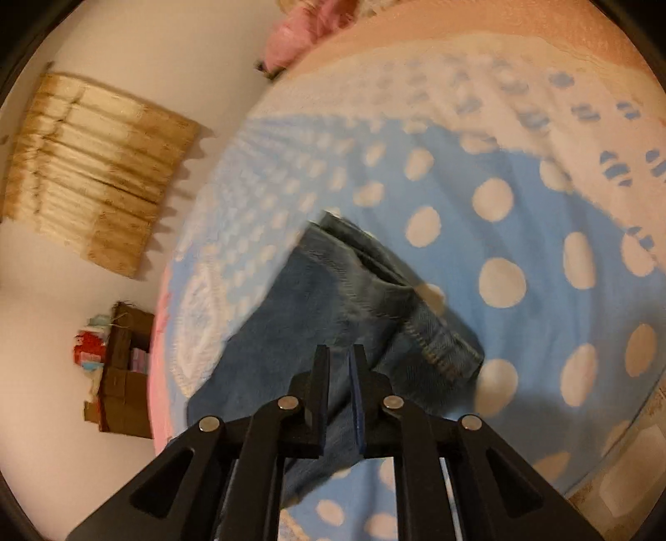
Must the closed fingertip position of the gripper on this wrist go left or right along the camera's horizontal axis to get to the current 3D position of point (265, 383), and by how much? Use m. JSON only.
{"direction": "left", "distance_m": 0.069}

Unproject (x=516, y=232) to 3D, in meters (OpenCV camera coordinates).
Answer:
(0.103, -0.031, 0.116)

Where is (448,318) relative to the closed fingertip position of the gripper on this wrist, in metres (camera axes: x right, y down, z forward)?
(0.063, -0.019, 0.006)

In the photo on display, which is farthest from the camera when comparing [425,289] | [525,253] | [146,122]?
[146,122]

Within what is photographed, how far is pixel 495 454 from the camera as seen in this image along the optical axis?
0.049m

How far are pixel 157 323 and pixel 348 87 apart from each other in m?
0.980

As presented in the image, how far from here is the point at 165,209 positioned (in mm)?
1767

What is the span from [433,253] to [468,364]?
0.241ft

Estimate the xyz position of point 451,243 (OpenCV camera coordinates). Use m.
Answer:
(0.072, -0.027, 0.146)

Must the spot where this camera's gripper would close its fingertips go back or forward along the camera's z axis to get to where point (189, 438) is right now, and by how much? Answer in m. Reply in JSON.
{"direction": "back", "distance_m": 0.073}

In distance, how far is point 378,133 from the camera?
0.758 ft

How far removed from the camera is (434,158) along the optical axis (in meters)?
0.173

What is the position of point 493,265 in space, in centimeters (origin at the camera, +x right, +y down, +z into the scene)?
(8.8, -1.2, 12.3)

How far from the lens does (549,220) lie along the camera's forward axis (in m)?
0.102

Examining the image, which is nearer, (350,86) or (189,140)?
(350,86)

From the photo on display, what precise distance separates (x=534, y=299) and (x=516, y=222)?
47 millimetres

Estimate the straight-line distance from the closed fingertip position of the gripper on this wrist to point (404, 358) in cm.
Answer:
3.9

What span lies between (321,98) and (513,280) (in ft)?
1.579

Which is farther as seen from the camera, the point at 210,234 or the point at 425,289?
the point at 210,234

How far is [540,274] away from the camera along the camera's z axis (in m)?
0.101

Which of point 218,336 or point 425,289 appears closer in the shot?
point 425,289

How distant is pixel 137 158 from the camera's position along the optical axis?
1357 mm

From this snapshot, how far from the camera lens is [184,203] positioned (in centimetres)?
184.4

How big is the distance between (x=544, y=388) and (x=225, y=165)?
112.1 centimetres

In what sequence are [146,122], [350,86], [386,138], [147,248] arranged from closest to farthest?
[386,138] < [350,86] < [146,122] < [147,248]

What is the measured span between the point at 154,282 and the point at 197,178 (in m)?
1.109

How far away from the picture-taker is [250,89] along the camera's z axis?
1.519 metres
